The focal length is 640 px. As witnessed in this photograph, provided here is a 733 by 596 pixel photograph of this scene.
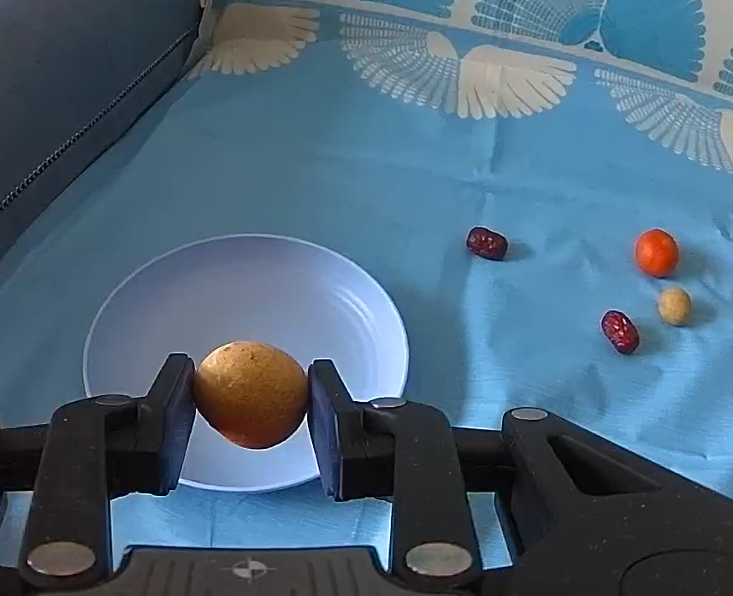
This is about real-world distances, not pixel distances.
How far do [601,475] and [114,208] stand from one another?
0.459 meters

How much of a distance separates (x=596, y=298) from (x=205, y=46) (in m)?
0.505

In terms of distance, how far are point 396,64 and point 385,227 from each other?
247 millimetres

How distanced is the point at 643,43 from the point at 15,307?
66.6 centimetres

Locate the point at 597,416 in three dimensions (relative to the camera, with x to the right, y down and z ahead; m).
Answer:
(0.147, 0.076, 0.382)

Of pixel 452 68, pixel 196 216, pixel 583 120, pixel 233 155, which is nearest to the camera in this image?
pixel 196 216

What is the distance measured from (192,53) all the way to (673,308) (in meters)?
0.554

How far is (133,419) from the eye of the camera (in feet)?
0.325

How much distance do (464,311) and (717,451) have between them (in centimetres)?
20.1

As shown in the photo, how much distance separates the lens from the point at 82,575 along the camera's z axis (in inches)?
2.19

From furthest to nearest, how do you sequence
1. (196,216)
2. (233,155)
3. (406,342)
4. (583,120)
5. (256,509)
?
(583,120) > (233,155) > (196,216) > (406,342) > (256,509)

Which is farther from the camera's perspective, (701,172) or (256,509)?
(701,172)

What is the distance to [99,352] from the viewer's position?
0.369 meters

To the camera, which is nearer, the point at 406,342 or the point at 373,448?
the point at 373,448

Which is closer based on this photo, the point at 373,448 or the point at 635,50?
the point at 373,448

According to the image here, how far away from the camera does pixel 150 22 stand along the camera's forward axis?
57.3cm

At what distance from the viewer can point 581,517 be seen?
7.0 centimetres

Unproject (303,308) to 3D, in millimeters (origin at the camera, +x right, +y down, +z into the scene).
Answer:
(-42, 7, 423)

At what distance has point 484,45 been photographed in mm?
668

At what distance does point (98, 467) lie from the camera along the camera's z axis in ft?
0.250

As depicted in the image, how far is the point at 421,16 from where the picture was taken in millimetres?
669

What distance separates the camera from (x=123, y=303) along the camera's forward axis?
0.394 meters

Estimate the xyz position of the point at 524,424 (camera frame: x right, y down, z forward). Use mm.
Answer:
(25, 20, 97)
